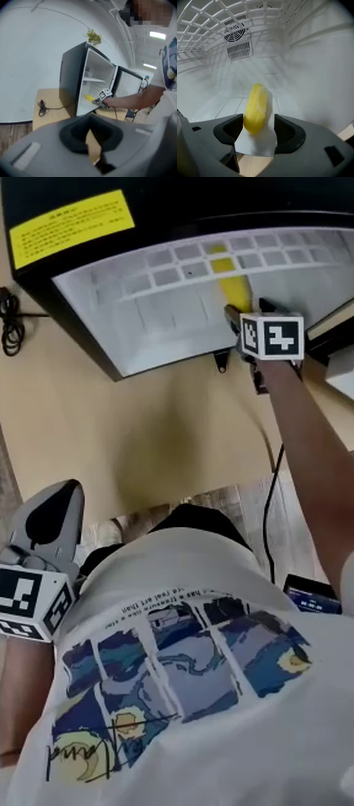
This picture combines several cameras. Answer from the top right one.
From the viewpoint of this photo, the spot at column 270, row 101 is 0.175 meters away.
The distance separating the spot at column 215, row 104 and the spot at column 216, row 64 is roughly 0.174 meters.
Between the spot at column 293, row 73 and the spot at column 279, row 91, the one more in the foreground is the spot at column 293, row 73.
The camera is separated from the spot at column 302, row 69 by 0.099 meters.
